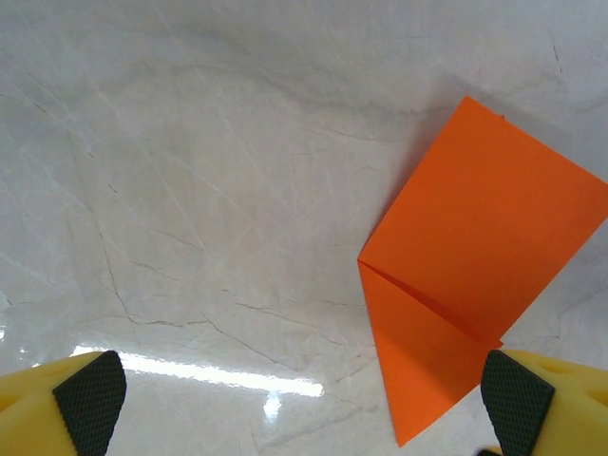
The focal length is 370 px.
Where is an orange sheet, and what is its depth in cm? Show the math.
Location: (495, 211)
Edges: (383, 379), (543, 146)
Size in pixels = √((543 - 383)² + (379 - 146)²) = 283 px
Real size ≈ 15.7 cm
Distance = focal length · real size / size in pixels = 370 · 15.7 / 283 = 20.5 cm
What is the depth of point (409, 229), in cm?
20.4
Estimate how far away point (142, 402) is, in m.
0.180
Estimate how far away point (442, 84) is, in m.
0.204
